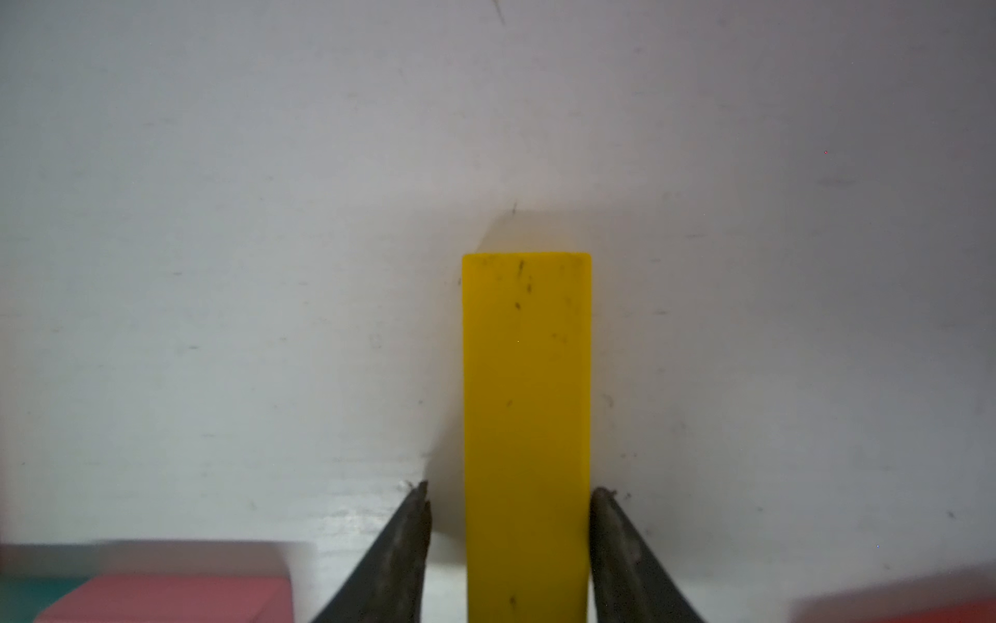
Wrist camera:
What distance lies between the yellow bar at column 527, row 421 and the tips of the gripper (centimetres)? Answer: About 3.1 cm straight-line.
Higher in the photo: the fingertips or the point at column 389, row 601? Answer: In the photo, the fingertips appear higher than the point at column 389, row 601.
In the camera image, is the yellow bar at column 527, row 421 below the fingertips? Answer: No.
